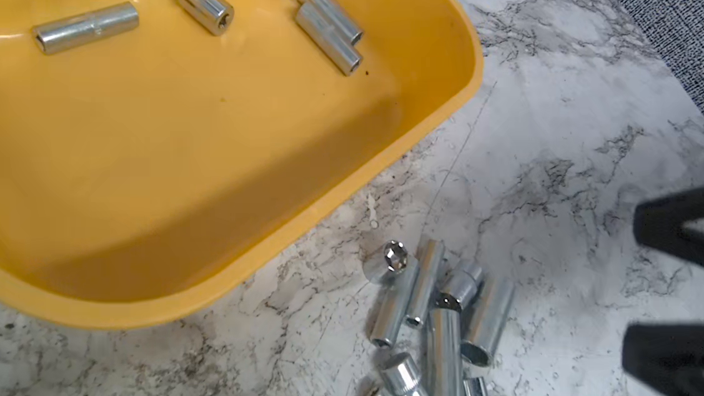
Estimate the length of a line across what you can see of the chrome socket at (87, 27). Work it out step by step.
Actual size ≈ 4.5 cm
Opposite edges: (35, 42), (137, 13)
Size in the image = √((137 - 35)² + (42 - 13)²) = 106 px
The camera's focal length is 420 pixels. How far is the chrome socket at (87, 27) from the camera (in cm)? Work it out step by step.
Depth = focal length × actual size / size in the image = 420 × 4.5 / 106 = 17.8 cm
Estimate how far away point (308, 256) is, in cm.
20.0
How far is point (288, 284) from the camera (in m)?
0.190
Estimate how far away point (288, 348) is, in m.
0.178
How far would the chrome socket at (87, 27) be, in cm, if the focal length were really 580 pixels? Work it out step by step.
Depth = focal length × actual size / size in the image = 580 × 4.5 / 106 = 24.6 cm
